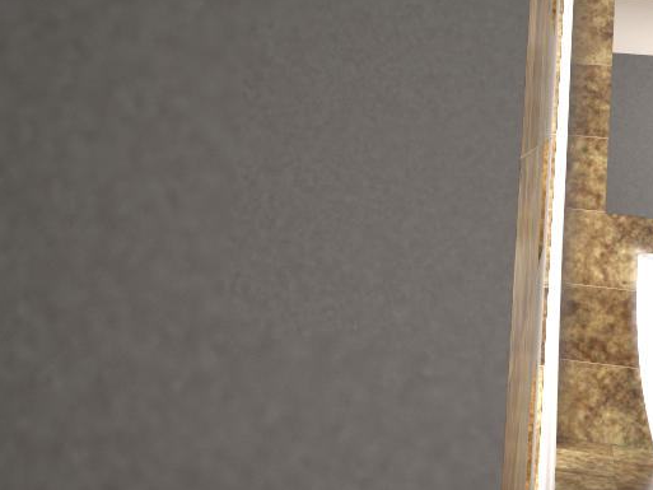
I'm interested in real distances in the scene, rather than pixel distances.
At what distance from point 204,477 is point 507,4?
3.01ft

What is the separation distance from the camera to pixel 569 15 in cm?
441

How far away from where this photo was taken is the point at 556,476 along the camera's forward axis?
507 cm

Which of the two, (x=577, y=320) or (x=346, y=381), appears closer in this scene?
(x=346, y=381)

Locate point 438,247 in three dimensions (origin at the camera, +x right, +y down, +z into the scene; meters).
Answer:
(0.18, 0.00, 1.84)

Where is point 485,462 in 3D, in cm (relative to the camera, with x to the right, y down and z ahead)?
(25, 33, 186)

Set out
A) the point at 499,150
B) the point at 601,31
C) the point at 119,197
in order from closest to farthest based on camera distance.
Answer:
the point at 499,150
the point at 119,197
the point at 601,31

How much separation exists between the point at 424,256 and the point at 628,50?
3.89m

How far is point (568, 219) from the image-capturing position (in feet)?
18.2

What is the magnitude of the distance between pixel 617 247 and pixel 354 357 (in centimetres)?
387

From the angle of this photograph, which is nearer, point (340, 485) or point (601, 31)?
point (340, 485)

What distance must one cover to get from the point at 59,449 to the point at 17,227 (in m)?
0.37

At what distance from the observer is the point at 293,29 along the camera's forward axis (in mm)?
1856

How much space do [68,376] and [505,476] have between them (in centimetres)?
75

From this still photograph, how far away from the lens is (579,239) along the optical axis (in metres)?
5.54

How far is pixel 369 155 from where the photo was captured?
185 cm

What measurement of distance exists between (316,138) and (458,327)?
1.24 ft

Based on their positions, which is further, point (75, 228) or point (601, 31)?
point (601, 31)

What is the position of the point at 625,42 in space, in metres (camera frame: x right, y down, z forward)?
(1.49, -0.97, 5.37)

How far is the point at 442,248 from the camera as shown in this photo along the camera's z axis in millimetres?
1839

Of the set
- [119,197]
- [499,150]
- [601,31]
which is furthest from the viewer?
[601,31]

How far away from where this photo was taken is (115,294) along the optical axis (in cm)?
197

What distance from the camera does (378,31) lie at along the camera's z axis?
71.8 inches
